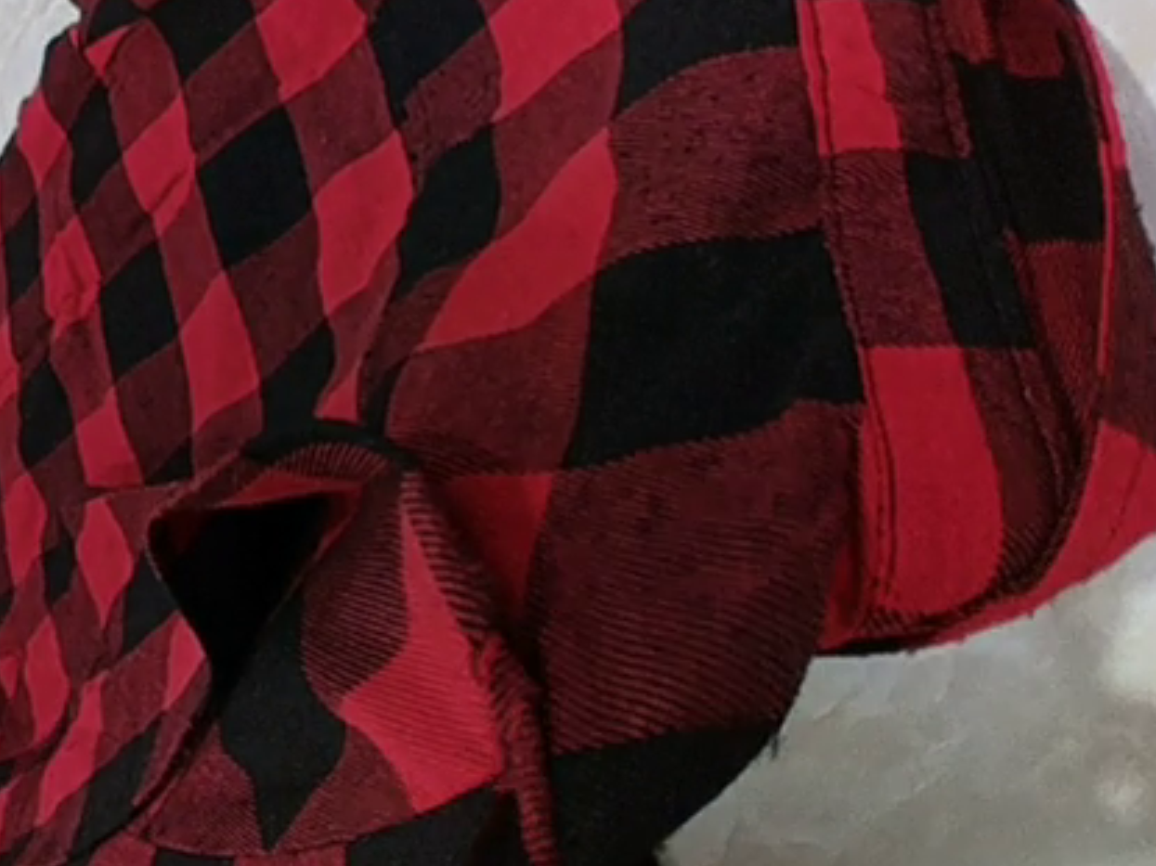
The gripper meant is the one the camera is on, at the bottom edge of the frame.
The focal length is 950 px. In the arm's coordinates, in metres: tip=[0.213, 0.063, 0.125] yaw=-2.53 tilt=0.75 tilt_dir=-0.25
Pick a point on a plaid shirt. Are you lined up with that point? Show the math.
Plaid shirt: at (332, 382)
Spot straight below the gripper: (843, 627)
Gap right in the image ≈ -0.136 m
Gap up in the image ≈ 0.061 m
Image right, in the arm's axes = (cos(yaw), sin(yaw)) = (cos(-2.53), sin(-2.53)) = (-0.819, -0.574)
Image up, in the arm's axes = (-sin(yaw), cos(yaw)) = (0.574, -0.819)
Move = gap right × image right + gap up × image up = -0.136 × (-0.819, -0.574) + 0.061 × (0.574, -0.819) = (0.146, 0.028) m
Target = tip + move = (0.213, 0.063) + (0.146, 0.028) = (0.359, 0.091) m
Distance to move = √(0.146² + 0.028²) = 0.149 m
Lined up (within 0.02 m)? 0.149 ≥ 0.02, so no
